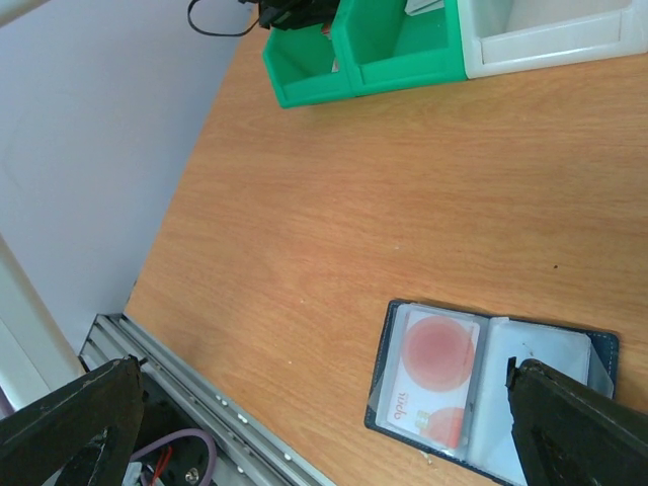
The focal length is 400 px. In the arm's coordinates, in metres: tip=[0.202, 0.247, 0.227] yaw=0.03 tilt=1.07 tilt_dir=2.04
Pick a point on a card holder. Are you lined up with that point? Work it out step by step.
Card holder: pixel (547, 349)
Spot straight below the gripper: (538, 416)
Gap right in the picture ≈ 0.016 m
Gap up in the picture ≈ 0.038 m
Picture right, in the arm's axes = (cos(yaw), sin(yaw)) = (cos(0.03), sin(0.03)) = (1.000, 0.030)
Picture up, in the arm's axes = (-sin(yaw), cos(yaw)) = (-0.030, 1.000)
Move = gap right * picture right + gap up * picture up = 0.016 * (1.000, 0.030) + 0.038 * (-0.030, 1.000) = (0.015, 0.038) m
Target = tip + move = (0.202, 0.247) + (0.015, 0.038) = (0.217, 0.285) m
Length of the move = sqrt(0.015^2 + 0.038^2) = 0.041 m
Lined up (within 0.02 m)? 0.041 >= 0.02, so no
